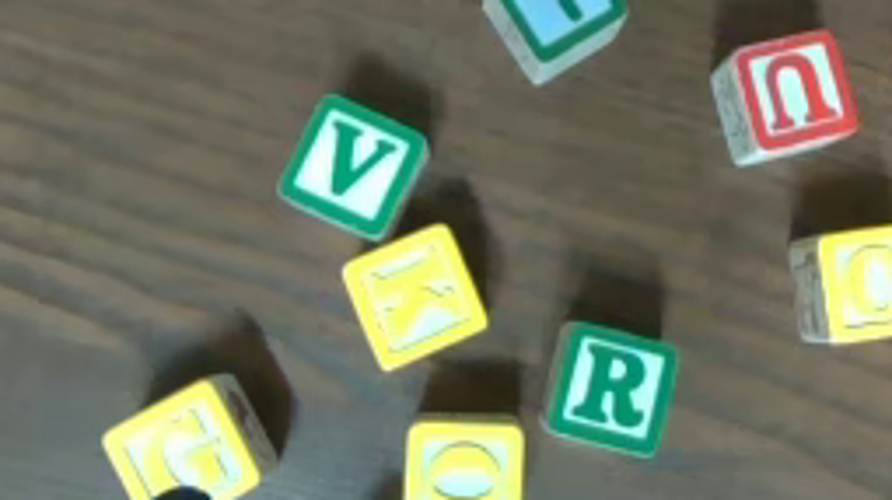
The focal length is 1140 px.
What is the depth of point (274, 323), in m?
0.321
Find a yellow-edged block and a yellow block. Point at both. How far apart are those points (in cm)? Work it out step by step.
Yellow-edged block: pixel (190, 445), depth ~ 28.5 cm
Yellow block: pixel (414, 295), depth ~ 29.7 cm
Offset in the image plane ~ 6.6 cm
Depth offset = 29.7 - 28.5 = 1.2 cm
Distance = sqrt(offset in the image plane**2 + depth offset**2) = sqrt(6.6**2 + 1.2**2) = 6.7 cm
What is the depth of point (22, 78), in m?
0.322
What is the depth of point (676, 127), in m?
0.343
